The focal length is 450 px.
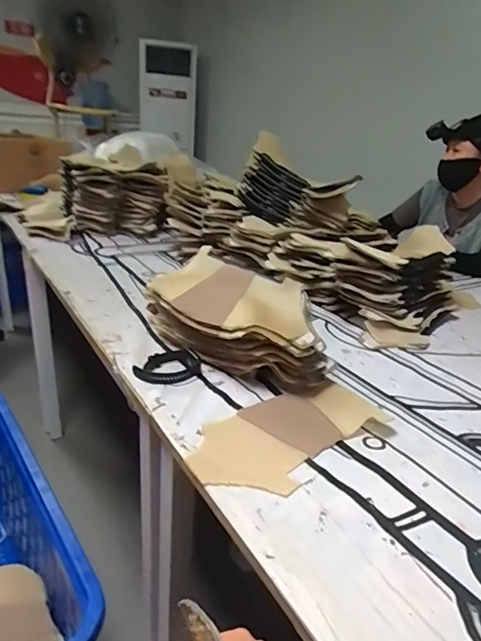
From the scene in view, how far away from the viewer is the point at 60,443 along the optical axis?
1.816 m

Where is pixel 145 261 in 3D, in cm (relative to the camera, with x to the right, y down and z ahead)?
(-29.5, -18.2, 139.6)

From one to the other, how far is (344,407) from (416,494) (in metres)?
0.156

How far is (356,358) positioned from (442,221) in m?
1.165

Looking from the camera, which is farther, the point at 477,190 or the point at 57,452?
the point at 57,452

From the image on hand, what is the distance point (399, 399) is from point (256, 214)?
2.498 feet

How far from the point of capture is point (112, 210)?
1.568 metres

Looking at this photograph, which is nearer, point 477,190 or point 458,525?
point 458,525

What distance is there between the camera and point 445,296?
1083mm

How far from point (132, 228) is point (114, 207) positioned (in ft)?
0.317

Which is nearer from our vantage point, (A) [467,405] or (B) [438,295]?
(A) [467,405]

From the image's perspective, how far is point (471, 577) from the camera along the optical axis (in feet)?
1.416

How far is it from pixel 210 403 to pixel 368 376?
0.293 meters

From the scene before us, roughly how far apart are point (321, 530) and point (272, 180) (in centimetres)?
97.1

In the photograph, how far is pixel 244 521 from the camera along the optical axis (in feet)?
1.540

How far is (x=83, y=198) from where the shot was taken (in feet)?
5.163

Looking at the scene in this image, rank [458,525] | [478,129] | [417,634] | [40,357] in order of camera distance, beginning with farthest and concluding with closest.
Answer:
[40,357] > [478,129] > [458,525] > [417,634]

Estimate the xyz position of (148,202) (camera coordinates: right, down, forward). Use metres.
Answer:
(-0.321, -0.412, 1.576)

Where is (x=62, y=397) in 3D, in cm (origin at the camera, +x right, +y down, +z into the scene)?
(-72.9, 31.5, 184.0)

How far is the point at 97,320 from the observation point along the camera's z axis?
3.046 feet

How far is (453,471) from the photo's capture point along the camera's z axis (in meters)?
0.564

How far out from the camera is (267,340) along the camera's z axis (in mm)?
661

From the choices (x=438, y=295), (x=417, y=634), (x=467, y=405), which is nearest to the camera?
(x=417, y=634)
